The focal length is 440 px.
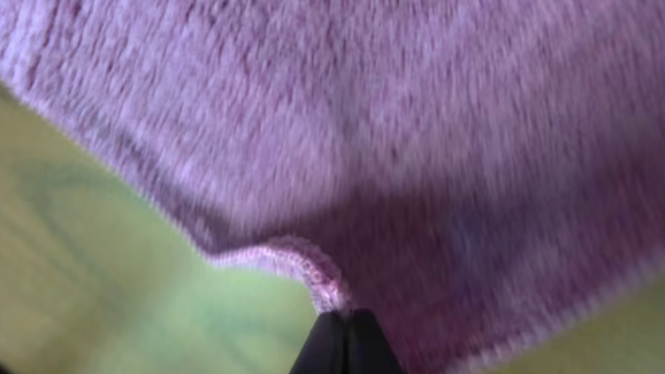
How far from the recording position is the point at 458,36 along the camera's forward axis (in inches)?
4.03

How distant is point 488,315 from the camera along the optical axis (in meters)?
0.125

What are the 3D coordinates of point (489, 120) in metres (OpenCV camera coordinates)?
(0.039, -0.017, 0.108)

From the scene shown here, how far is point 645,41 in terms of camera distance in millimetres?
90

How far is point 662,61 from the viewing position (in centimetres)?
9.1

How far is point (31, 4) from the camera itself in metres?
0.139

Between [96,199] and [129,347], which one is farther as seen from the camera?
[129,347]

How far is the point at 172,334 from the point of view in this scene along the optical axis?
196 mm

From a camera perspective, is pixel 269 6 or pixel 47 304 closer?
pixel 269 6

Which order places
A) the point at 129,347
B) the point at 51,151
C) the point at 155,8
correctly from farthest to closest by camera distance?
the point at 129,347, the point at 51,151, the point at 155,8

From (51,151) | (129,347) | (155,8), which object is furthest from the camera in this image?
(129,347)

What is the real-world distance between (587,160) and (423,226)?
44 millimetres

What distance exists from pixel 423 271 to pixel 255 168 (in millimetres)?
59

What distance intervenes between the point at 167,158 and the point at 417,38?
0.089 meters

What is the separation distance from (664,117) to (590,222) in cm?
2.9

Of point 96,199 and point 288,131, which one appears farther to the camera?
point 96,199

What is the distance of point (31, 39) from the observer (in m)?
0.143

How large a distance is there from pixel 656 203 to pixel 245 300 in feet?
0.449

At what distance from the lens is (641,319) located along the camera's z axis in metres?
0.119

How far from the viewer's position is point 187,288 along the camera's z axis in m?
0.180

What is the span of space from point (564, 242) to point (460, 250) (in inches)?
1.06

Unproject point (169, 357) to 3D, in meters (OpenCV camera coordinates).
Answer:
(-0.076, 0.080, 0.204)

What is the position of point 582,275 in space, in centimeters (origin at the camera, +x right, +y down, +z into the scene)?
(6.6, 2.3, 11.4)
